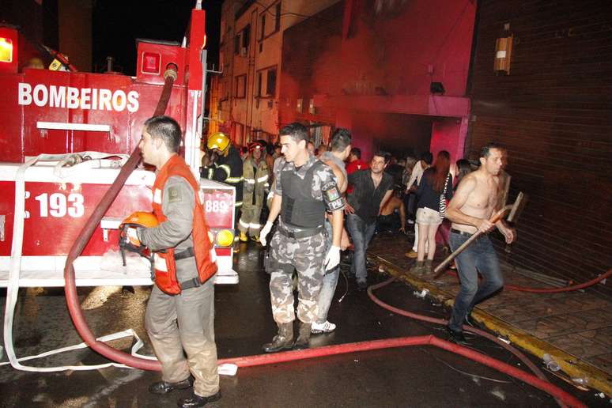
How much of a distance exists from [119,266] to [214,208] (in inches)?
36.5

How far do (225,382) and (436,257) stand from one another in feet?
18.2

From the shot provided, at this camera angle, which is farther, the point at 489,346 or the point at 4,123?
the point at 489,346

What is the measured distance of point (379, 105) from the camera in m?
11.3

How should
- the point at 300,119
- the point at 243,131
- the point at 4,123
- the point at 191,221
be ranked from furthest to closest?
the point at 243,131
the point at 300,119
the point at 4,123
the point at 191,221

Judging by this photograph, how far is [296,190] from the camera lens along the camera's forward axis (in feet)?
13.7

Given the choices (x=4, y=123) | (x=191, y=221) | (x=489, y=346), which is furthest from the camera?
(x=489, y=346)

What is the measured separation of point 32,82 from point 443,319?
4976 millimetres

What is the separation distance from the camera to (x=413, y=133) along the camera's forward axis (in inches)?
473

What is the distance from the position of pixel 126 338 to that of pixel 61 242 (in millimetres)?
1213

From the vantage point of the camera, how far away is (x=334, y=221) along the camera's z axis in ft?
13.8

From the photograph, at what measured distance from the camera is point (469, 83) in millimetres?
9195

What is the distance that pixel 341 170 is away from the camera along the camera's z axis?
16.3ft

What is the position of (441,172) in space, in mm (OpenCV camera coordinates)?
(2176, -501, 7230)

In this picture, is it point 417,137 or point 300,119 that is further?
point 300,119

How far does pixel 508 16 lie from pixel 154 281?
7999 millimetres

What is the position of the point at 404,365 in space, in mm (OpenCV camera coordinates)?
(924, 1518, 4230)

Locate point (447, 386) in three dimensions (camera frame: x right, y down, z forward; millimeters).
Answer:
(1240, 1592, 3938)

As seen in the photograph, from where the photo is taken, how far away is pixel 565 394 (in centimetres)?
370

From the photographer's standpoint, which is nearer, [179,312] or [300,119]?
[179,312]

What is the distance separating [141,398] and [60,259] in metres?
1.34

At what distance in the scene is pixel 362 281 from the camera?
646 centimetres

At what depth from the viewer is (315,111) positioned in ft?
56.2
